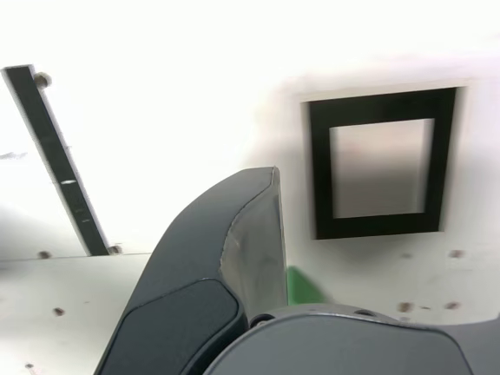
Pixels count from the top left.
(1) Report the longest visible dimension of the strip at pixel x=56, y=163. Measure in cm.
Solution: 14.9cm.
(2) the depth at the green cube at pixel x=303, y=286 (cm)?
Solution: 28.4cm.
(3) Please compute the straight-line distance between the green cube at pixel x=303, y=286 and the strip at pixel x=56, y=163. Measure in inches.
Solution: 8.3in.
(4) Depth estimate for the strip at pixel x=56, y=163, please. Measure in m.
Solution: 0.245m.
